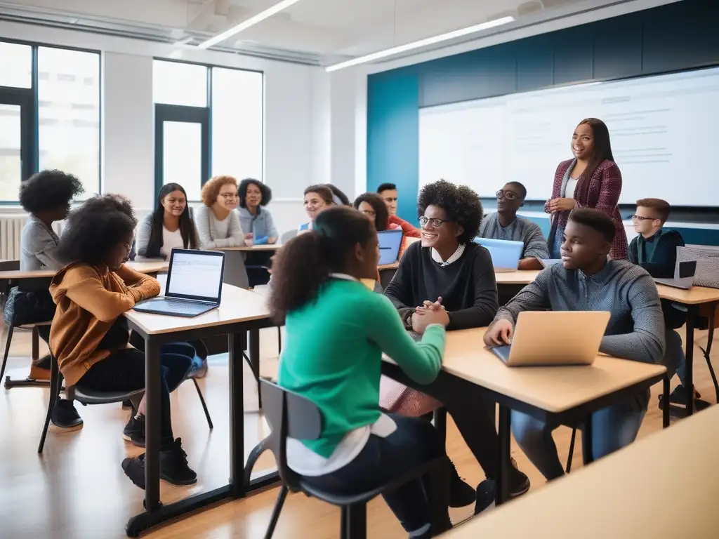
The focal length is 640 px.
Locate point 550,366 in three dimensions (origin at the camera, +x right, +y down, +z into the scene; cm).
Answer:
(53, 27, 177)

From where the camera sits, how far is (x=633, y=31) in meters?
6.00

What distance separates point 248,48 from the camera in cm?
830

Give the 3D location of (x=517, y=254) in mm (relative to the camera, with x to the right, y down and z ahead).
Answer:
(896, -86, 3629)

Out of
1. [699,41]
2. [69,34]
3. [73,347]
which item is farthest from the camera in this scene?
[69,34]

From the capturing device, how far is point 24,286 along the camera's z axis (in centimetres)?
334

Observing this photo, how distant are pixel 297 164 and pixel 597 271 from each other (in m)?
7.32

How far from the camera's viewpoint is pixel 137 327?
2.34m

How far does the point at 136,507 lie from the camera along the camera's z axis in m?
2.38

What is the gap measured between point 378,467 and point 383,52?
590 cm

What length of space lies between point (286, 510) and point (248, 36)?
6.78m

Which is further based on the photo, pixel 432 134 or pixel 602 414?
pixel 432 134

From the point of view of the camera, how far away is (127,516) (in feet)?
7.60

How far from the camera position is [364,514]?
1576 mm

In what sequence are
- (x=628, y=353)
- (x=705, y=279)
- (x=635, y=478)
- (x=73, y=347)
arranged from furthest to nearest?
(x=705, y=279) > (x=73, y=347) > (x=628, y=353) > (x=635, y=478)

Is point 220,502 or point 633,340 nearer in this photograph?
point 633,340

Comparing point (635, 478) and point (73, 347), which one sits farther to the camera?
point (73, 347)

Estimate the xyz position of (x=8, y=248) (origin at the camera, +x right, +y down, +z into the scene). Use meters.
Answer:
(-3.75, -0.23, 6.83)

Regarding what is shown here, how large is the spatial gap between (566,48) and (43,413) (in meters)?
5.84

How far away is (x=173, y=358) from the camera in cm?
262

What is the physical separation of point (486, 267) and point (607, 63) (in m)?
4.71

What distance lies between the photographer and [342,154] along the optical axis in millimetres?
9039

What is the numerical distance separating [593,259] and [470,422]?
70 centimetres
